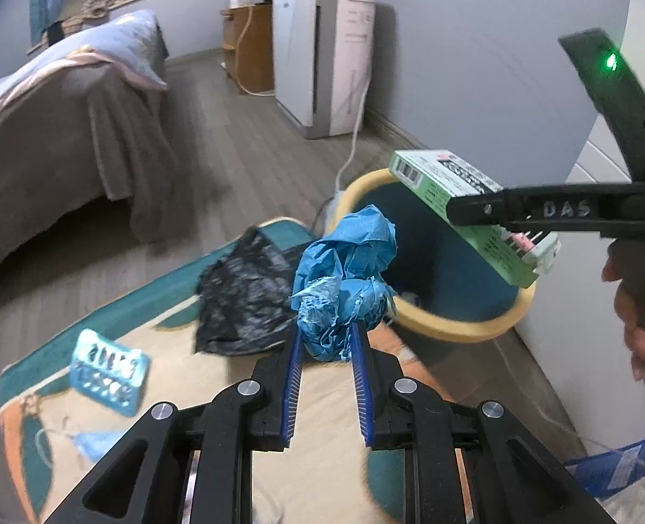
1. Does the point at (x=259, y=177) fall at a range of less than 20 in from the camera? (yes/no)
No
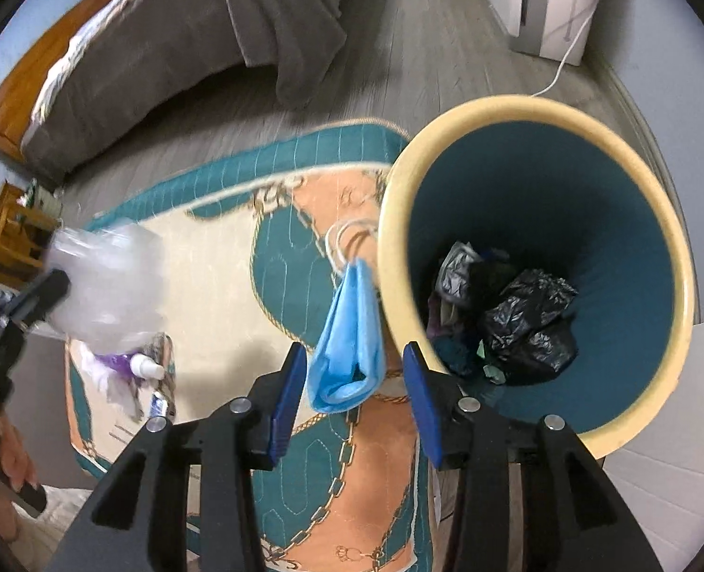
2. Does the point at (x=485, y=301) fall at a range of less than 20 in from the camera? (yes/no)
Yes
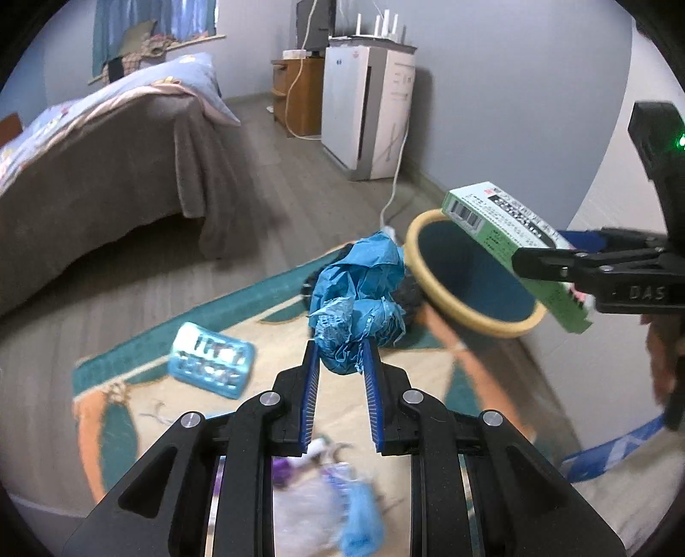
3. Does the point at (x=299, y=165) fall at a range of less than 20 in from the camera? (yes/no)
No
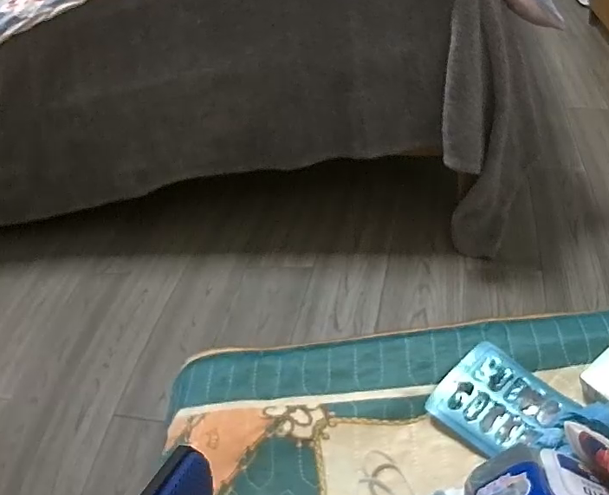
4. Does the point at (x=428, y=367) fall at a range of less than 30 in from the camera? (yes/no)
Yes
